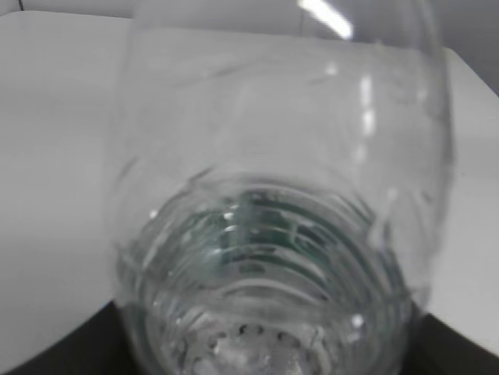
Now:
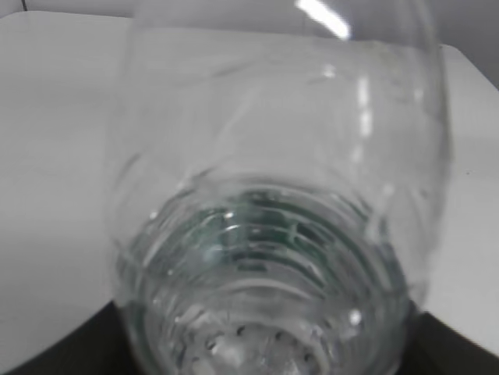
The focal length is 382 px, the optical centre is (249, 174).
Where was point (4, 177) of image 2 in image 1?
[1, 177]
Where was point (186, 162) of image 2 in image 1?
[185, 163]
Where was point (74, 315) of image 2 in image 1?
[73, 316]
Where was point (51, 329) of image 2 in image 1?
[49, 330]
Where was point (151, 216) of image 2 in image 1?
[151, 216]
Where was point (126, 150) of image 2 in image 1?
[125, 150]
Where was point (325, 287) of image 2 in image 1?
[326, 287]
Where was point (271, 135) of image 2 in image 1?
[270, 136]
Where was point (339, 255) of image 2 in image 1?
[339, 256]
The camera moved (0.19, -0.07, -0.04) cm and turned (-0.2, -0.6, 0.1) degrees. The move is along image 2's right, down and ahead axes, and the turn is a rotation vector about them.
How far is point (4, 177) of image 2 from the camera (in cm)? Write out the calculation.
In image 1: (1, 177)
Lens distortion: small
Without the rotation = (1, 177) rotated by (0.2, 0.6, -0.1) degrees = (7, 176)
Shift in x = 7 - 4 = 3 px, too small to triangulate
Estimated depth ≈ 25.2 cm
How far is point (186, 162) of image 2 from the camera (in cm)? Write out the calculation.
In image 1: (185, 163)
Lens distortion: small
Without the rotation = (185, 163) rotated by (0.2, 0.6, -0.1) degrees = (189, 162)
Shift in x = 189 - 186 = 3 px, too small to triangulate
Estimated depth ≈ 27.4 cm
